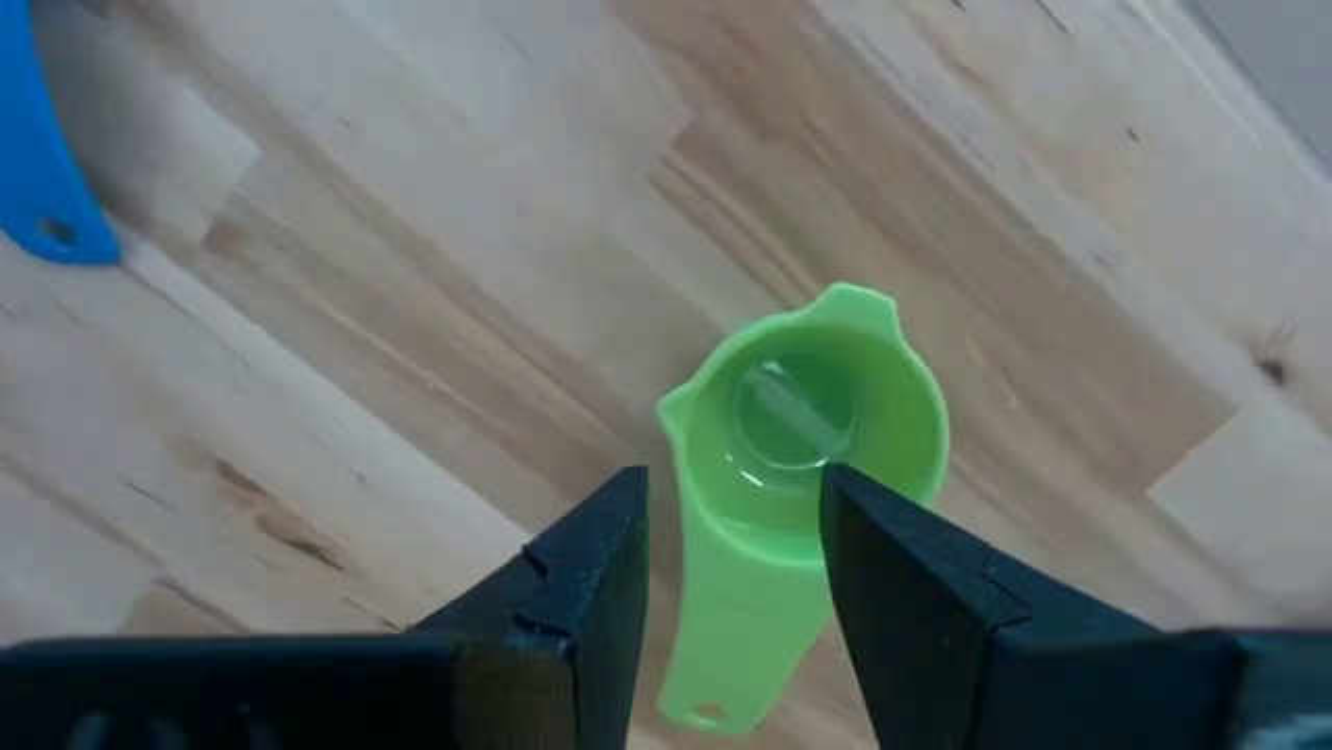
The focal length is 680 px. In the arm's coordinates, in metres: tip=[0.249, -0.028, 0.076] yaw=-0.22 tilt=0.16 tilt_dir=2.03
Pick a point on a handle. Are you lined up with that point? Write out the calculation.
Handle: pixel (719, 626)
Where the gripper would land: (745, 375)
Gap right in the image ≈ -0.005 m
Gap up in the image ≈ -0.065 m
Image right, in the arm's axes = (cos(yaw), sin(yaw)) = (cos(-0.22), sin(-0.22)) = (0.976, -0.218)
Image up, in the arm's axes = (-sin(yaw), cos(yaw)) = (0.218, 0.976)
Move = gap right × image right + gap up × image up = -0.005 × (0.976, -0.218) + (-0.065) × (0.218, 0.976) = (-0.019, -0.062) m
New position = tip + move = (0.249, -0.028) + (-0.019, -0.062) = (0.230, -0.090) m
Distance to move = √((-0.019)² + (-0.062)²) = 0.065 m
Lined up (within 0.02 m)? 0.065 ≥ 0.02, so no
